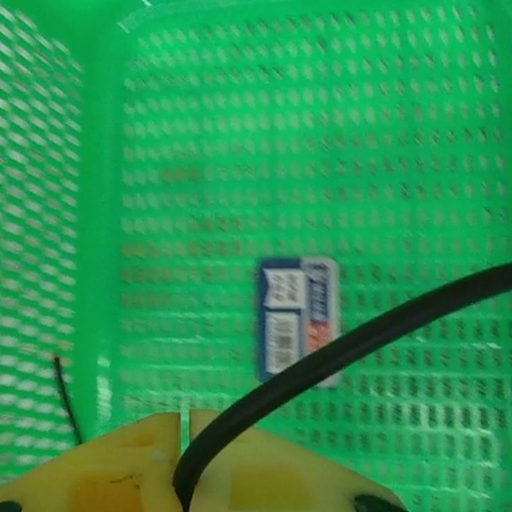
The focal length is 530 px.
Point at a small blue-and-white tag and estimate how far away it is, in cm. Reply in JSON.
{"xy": [295, 316], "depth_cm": 22.9}
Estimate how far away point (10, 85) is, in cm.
20.5
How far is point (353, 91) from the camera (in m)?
0.235
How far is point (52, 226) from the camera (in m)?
0.227
